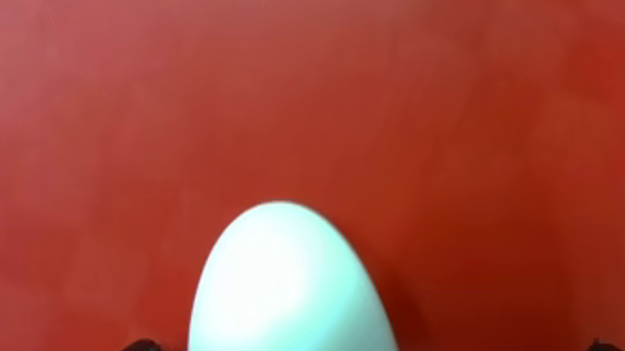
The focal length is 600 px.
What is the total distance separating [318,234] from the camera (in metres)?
0.098

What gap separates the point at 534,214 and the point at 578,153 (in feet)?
0.042

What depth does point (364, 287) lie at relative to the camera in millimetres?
99

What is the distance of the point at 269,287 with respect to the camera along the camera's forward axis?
9.5cm

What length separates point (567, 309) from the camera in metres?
0.101

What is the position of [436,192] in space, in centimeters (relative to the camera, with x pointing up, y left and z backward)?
(-0.3, -2.1, -9.9)

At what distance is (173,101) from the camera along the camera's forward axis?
10.0cm

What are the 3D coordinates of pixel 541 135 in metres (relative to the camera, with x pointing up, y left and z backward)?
(0.007, -0.039, -0.097)

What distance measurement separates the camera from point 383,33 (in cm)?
9.6

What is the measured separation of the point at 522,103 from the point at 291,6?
4.2cm

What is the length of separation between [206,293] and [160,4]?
4.7 centimetres

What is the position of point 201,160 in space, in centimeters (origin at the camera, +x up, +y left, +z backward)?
(0.3, 1.8, -10.1)

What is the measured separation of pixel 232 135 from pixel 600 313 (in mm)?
70

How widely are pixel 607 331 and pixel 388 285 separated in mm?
40

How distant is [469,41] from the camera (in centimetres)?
9.6

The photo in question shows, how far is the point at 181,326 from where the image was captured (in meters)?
0.105

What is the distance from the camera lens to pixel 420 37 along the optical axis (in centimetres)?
9.6

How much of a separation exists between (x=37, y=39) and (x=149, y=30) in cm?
1.8
